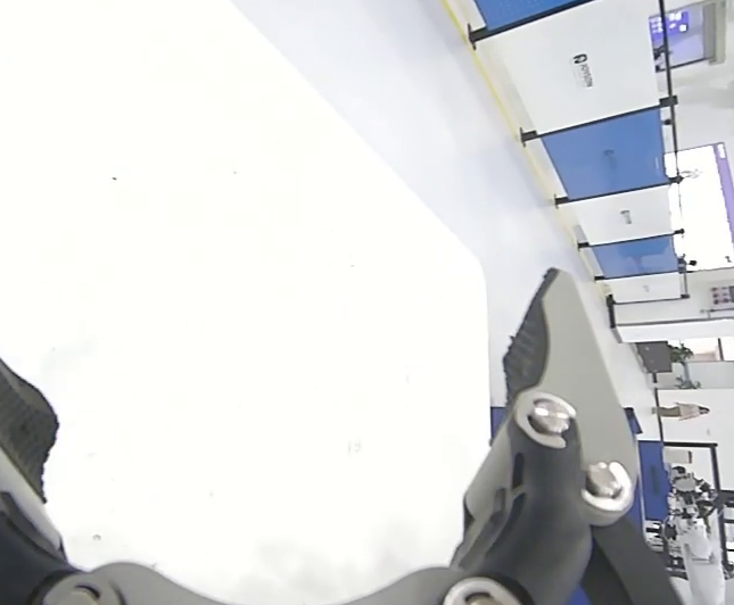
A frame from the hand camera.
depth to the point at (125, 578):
6 cm.
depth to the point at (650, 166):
483 cm.
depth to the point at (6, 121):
23 cm.
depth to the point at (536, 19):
349 cm.
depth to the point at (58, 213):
25 cm.
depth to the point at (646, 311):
672 cm.
